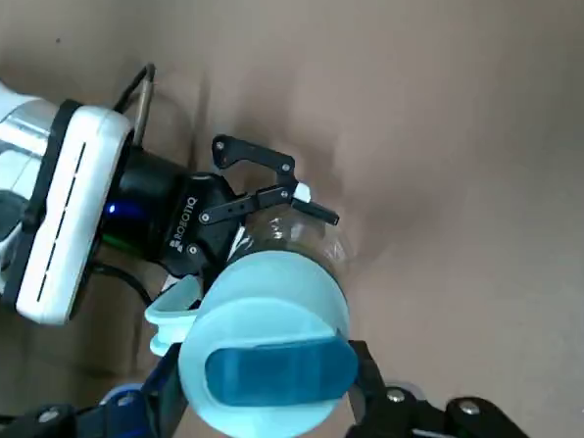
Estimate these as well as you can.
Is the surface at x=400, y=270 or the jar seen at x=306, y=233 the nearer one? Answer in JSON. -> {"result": "jar seen at x=306, y=233"}
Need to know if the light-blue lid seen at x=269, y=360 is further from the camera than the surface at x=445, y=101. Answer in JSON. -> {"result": false}
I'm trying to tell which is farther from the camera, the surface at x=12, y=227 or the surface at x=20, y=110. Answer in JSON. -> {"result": "surface at x=20, y=110"}
